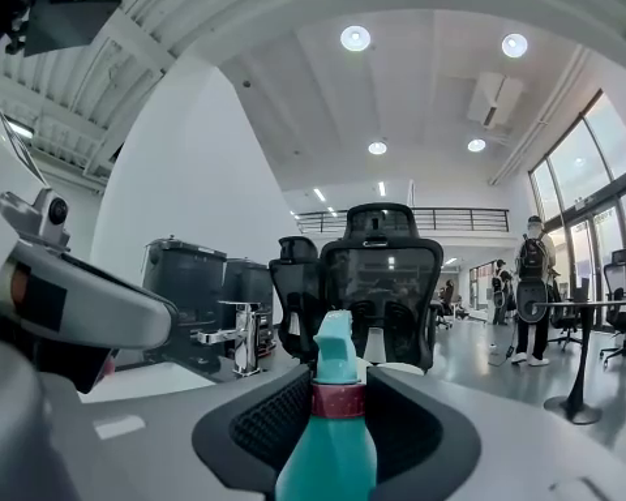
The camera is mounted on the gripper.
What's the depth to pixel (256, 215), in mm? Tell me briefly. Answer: Pixel (256, 215) appears at a camera distance of 3006 millimetres.
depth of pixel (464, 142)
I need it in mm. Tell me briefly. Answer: Pixel (464, 142) lies at roughly 4427 millimetres from the camera.
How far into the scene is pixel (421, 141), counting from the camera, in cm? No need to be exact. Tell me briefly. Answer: Measured from the camera, pixel (421, 141) is 509 centimetres away.
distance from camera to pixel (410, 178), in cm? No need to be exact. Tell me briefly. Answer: The range from the camera to pixel (410, 178) is 609 centimetres.
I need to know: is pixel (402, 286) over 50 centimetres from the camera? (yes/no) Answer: yes
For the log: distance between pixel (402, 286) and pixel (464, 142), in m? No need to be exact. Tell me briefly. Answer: The segment joining pixel (402, 286) and pixel (464, 142) has a length of 6.38 metres.
